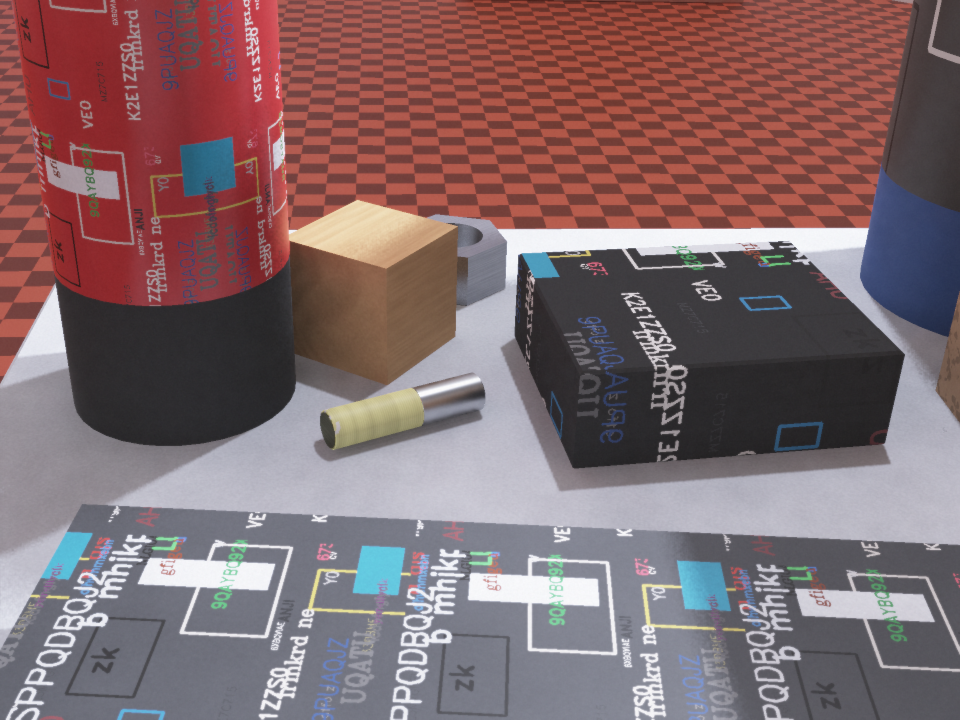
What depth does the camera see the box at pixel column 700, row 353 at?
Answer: 30.0 cm.
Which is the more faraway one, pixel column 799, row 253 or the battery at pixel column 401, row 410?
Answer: Pixel column 799, row 253.
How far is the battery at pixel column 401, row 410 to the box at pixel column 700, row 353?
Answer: 7.7 cm.
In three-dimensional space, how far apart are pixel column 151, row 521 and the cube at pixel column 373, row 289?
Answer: 10.6 cm.
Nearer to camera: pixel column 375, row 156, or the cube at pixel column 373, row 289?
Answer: The cube at pixel column 373, row 289.
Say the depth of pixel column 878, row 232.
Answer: 39.3 cm.
